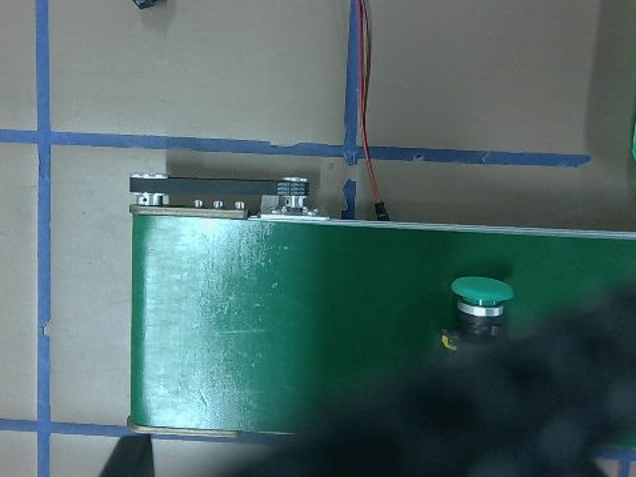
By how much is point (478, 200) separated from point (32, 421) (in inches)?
15.90

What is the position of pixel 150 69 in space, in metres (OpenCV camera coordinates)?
(-0.129, -0.129, 0.465)

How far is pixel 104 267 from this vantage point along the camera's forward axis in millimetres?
487

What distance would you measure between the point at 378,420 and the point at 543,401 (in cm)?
6.7

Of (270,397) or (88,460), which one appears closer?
(270,397)

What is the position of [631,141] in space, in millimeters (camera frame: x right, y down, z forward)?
(241, -75, 486)

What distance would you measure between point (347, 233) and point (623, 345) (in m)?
0.185

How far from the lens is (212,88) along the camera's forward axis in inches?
18.46

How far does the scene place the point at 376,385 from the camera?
42.8cm

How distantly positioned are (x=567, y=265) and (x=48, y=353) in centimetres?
40.0

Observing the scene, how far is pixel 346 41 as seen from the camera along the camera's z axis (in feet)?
1.533

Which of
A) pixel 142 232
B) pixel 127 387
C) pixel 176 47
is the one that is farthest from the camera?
pixel 127 387

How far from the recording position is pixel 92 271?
48.7 cm

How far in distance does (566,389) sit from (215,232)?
0.809 ft

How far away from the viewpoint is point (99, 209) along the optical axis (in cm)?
48.0

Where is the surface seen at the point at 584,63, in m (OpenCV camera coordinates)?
(0.202, -0.133, 0.476)

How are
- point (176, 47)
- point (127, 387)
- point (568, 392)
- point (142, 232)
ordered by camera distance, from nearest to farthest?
point (568, 392)
point (142, 232)
point (176, 47)
point (127, 387)

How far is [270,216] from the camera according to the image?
1.371ft

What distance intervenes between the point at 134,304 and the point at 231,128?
0.153 m

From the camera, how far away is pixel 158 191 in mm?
414

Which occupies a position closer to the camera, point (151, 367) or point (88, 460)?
point (151, 367)

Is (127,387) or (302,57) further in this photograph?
(127,387)

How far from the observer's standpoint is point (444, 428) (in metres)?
0.195
